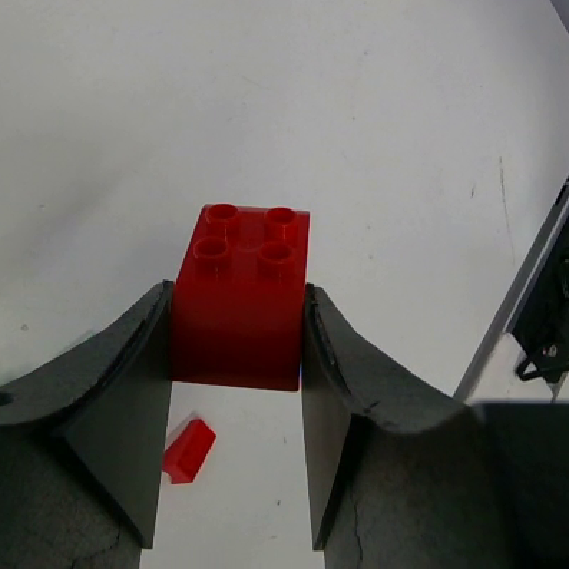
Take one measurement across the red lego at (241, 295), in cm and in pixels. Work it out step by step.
True size ≈ 3.0 cm
Edges: (174, 291), (303, 300)
Apparent size = √((303 − 174)² + (300 − 291)²) = 129 px
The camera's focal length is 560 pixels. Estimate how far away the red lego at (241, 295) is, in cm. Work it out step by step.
Depth = focal length × true size / apparent size = 560 × 3.0 / 129 = 13.0 cm
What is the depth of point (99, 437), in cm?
7.6
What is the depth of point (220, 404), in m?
0.343
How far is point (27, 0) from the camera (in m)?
0.310
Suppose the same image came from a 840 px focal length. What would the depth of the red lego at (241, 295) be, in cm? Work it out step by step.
Depth = focal length × true size / apparent size = 840 × 3.0 / 129 = 19.5 cm
